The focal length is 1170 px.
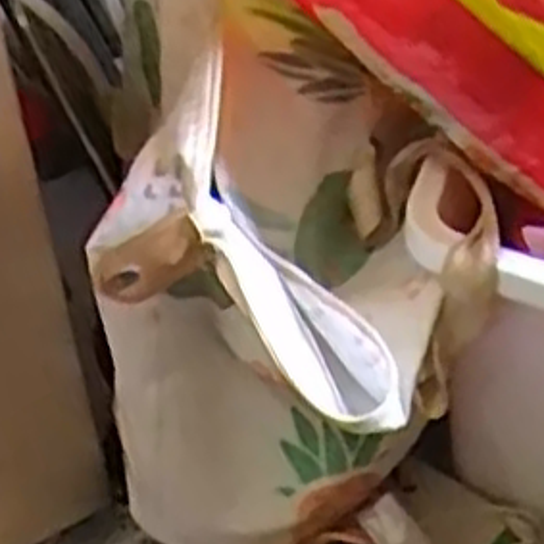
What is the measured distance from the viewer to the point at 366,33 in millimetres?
587

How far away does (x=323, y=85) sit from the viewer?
2.271 ft

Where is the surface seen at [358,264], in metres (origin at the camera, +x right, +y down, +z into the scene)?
(0.052, -0.005, 0.710)

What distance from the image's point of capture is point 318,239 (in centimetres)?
69.2

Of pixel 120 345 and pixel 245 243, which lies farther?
pixel 120 345

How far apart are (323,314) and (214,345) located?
102 mm

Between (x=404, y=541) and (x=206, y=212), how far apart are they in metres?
0.273

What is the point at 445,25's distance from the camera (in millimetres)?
588

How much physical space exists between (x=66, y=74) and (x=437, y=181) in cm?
29.8

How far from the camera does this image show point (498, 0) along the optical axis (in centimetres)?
57.4

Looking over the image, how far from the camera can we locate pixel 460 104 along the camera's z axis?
612 mm

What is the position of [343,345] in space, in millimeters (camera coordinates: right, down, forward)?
(37, 38, 618)

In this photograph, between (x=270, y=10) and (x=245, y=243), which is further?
(x=270, y=10)

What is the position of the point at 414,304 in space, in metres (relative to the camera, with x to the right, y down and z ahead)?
(0.080, 0.018, 0.658)

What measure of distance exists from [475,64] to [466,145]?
49mm

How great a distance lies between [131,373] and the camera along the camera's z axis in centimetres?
66.9

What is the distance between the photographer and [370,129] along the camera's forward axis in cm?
71.6

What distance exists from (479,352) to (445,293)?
0.075m

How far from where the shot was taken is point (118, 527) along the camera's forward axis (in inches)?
34.89

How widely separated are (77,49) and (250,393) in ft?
0.936
